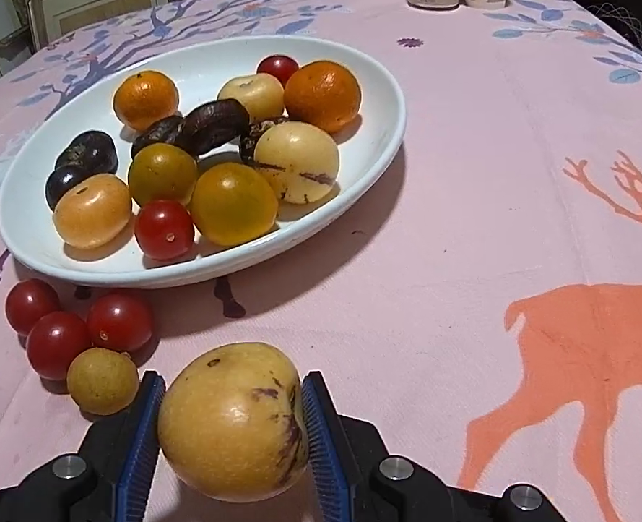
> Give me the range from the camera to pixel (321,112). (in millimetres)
About 242 mm
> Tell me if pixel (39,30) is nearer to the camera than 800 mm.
Nope
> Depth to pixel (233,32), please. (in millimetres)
About 459 mm
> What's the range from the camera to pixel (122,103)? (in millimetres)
About 273 mm
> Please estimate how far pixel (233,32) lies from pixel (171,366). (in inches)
About 16.6 in
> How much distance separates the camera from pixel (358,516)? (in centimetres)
About 7.0 cm
